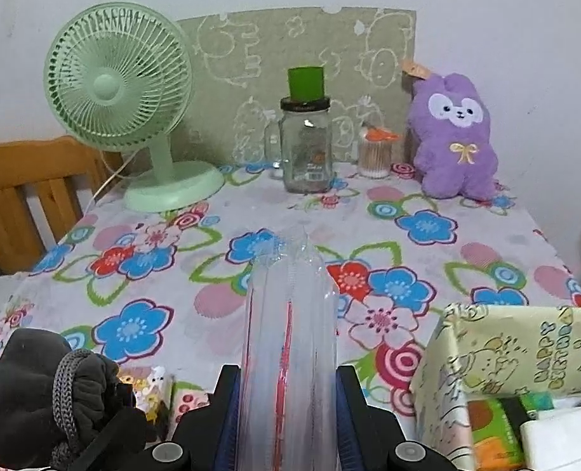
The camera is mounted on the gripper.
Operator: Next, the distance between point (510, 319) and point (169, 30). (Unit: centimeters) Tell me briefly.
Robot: The distance from point (510, 319) to point (169, 30) is 46.7 cm.
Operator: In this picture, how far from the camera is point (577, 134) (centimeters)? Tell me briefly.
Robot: The camera sees point (577, 134) at a depth of 60.9 cm.
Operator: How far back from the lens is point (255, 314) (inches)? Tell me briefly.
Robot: Measured from the camera, point (255, 314) is 4.3 in away.
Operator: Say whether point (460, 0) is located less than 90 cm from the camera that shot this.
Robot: Yes.
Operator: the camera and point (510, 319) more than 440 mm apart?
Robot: No.
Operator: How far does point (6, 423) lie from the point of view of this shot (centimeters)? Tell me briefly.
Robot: The camera is separated from point (6, 423) by 9.8 cm.
